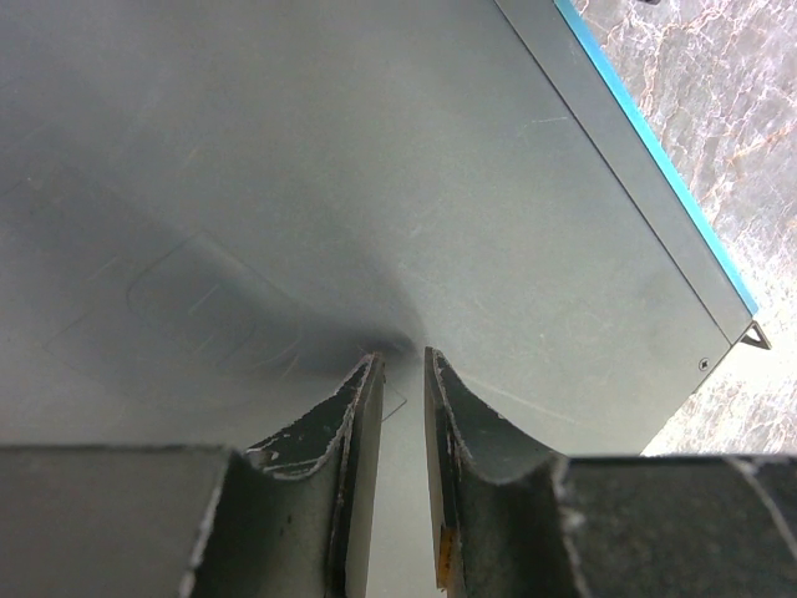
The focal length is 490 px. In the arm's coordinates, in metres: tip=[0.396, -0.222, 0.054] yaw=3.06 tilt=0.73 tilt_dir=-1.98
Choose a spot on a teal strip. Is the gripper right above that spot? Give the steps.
Teal strip: at (577, 28)
Spot straight below the gripper: (389, 349)
Error right in the image ≈ 0.068 m
Error up in the image ≈ 0.105 m
Image right, in the arm's axes = (cos(yaw), sin(yaw)) = (cos(3.06), sin(3.06)) = (-0.997, 0.082)
Image up, in the arm's axes = (-sin(yaw), cos(yaw)) = (-0.082, -0.997)
Move = error right × image right + error up × image up = 0.068 × (-0.997, 0.082) + 0.105 × (-0.082, -0.997) = (-0.076, -0.099) m
Goal = tip + move = (0.396, -0.222) + (-0.076, -0.099) = (0.320, -0.321) m
Distance to move = √((-0.076)² + (-0.099)²) = 0.125 m
Lined up (within 0.02 m)? 0.125 ≥ 0.02, so no
